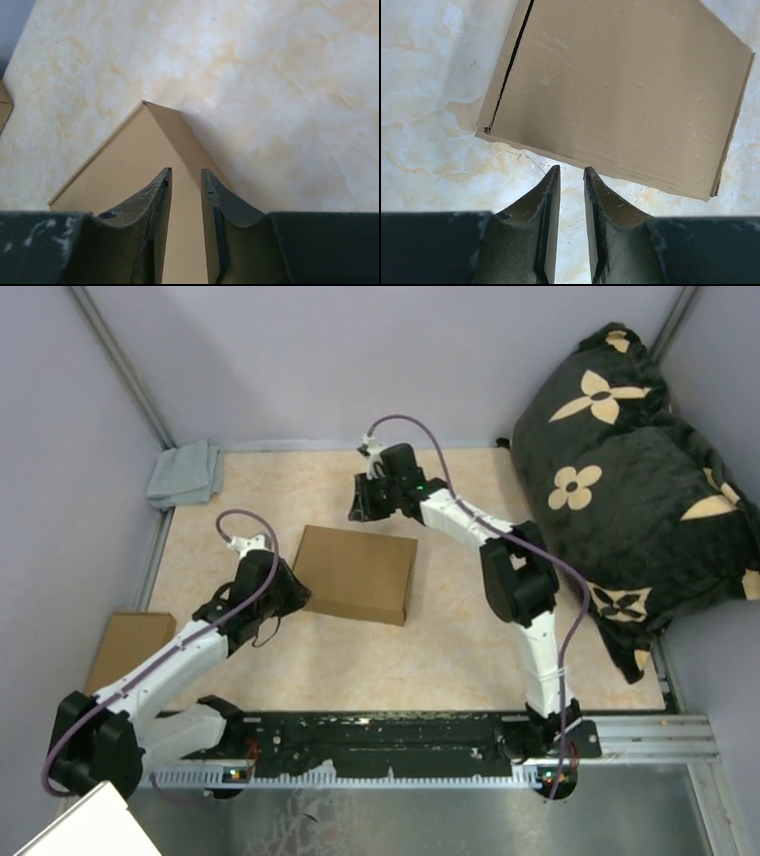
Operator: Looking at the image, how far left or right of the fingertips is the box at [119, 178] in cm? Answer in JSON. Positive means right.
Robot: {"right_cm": -6}
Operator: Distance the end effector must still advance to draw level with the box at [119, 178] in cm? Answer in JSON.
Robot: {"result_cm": 3}
